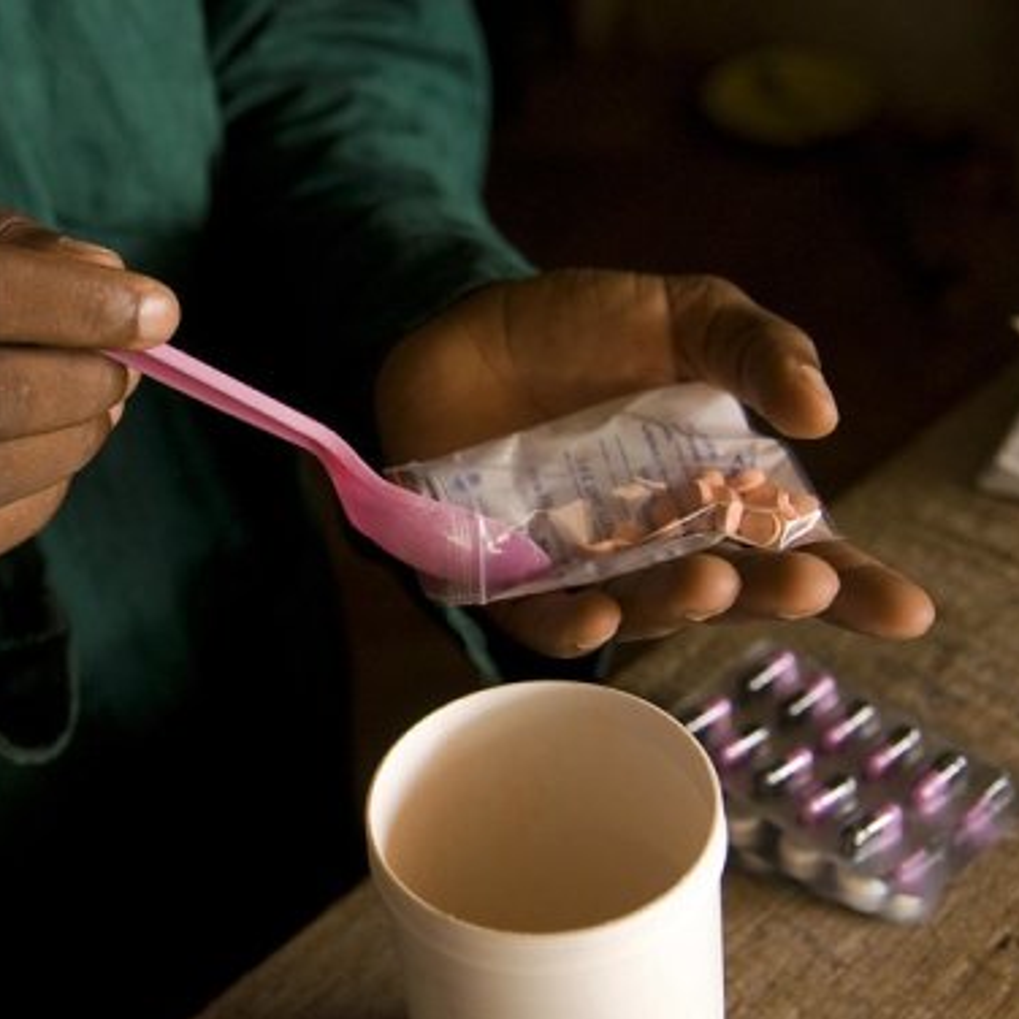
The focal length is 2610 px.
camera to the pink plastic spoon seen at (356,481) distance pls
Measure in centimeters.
52.1 cm
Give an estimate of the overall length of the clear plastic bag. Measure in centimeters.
8.4 cm
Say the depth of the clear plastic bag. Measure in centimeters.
53.0 cm
